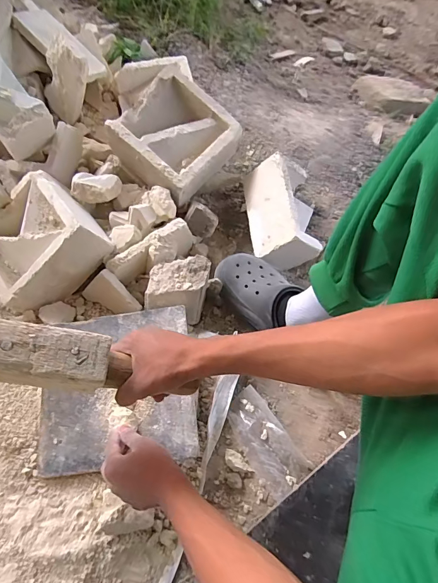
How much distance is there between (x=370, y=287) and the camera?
463 millimetres

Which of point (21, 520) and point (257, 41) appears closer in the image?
point (21, 520)

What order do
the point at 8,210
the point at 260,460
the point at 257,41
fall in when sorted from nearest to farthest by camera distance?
the point at 260,460, the point at 8,210, the point at 257,41

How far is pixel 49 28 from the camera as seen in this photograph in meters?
0.798

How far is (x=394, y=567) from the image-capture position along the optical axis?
0.923 ft

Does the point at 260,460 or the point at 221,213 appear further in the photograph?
the point at 221,213

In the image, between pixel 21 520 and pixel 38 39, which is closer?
pixel 21 520

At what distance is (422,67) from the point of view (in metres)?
1.498

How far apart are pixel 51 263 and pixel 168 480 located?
0.406 metres

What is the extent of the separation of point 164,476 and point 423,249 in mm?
360

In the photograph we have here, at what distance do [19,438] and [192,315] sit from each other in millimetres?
341

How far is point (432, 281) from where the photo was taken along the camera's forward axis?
0.327 m

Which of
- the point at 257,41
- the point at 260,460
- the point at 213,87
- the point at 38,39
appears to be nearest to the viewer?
the point at 260,460

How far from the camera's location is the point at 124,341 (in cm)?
39.4

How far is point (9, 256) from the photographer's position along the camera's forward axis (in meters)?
0.664

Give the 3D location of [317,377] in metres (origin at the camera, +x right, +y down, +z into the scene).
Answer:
(0.092, 0.082, 0.332)

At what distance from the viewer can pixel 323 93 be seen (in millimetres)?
1254

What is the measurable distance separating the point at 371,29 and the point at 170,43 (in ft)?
3.408

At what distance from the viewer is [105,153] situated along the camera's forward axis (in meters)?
0.815

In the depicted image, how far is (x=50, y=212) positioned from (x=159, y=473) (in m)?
0.496

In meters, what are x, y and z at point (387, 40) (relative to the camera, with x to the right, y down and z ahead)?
(0.687, -1.025, 1.571)

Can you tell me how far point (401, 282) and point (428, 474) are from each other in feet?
0.566

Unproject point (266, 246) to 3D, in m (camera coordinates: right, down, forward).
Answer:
(0.090, -0.086, 0.706)
